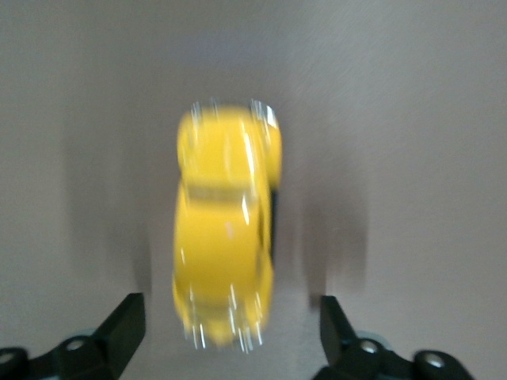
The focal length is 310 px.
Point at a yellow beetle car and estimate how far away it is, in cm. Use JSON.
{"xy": [230, 144], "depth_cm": 11.5}
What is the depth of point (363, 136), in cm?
14.7
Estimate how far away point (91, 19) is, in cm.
15.3
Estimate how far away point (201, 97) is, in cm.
15.1
